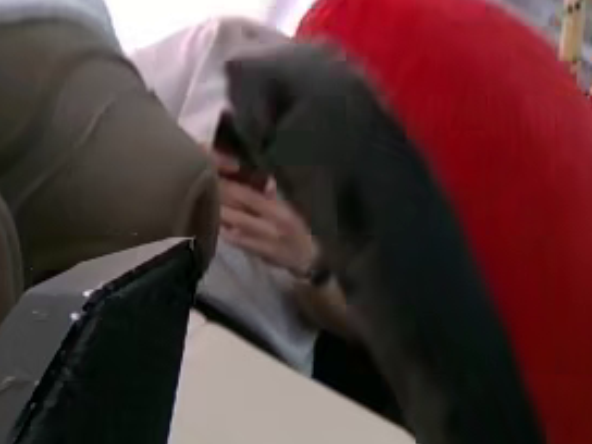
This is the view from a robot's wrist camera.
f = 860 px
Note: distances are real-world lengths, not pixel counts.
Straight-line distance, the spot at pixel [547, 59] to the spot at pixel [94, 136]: 10.4cm.
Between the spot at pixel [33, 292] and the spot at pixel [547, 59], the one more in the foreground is the spot at pixel [33, 292].
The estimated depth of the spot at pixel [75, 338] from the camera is 7.4cm.
